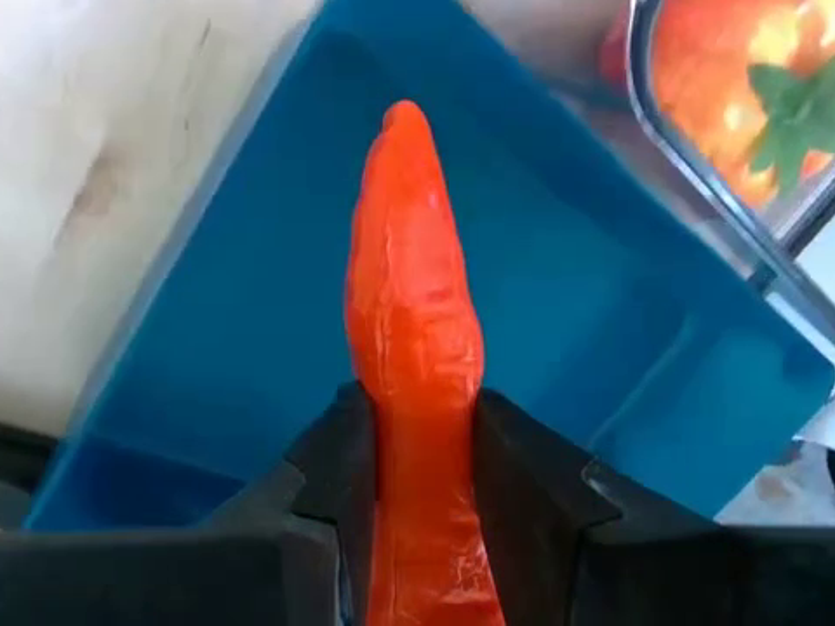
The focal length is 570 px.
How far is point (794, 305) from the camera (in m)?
0.275
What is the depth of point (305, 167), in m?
0.192
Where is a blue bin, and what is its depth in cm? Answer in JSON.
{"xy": [646, 355], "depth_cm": 28.6}
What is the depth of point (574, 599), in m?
0.062
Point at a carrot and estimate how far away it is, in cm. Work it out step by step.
Location: (413, 329)
Edges: (356, 370), (482, 360)
Size in pixels = √((482 − 356)² + (370 − 360)²) = 126 px
Actual size ≈ 2.2 cm
Distance = focal length × actual size ÷ size in pixels = 570 × 2.2 ÷ 126 = 10.0 cm
